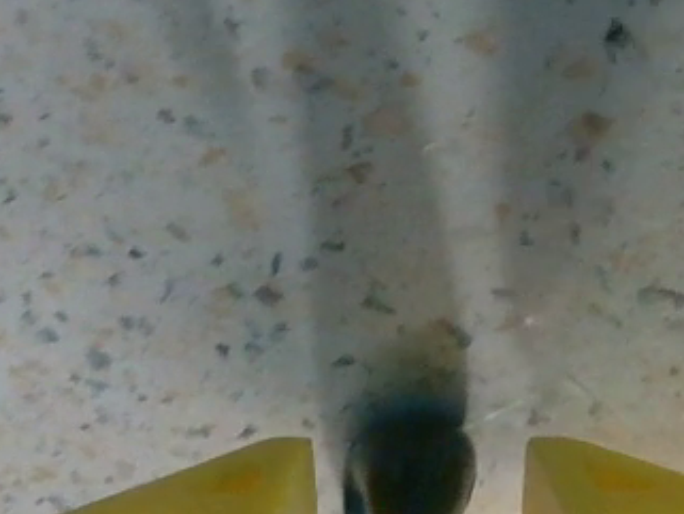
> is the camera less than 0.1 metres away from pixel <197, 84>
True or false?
True.
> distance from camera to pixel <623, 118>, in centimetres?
6.9 centimetres from the camera.
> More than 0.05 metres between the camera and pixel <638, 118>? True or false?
True.
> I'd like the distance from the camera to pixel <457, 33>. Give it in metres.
I'd estimate 0.069 metres.
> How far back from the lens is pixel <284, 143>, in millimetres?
That's 81 millimetres.
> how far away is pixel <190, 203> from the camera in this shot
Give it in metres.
About 0.090 metres from the camera.
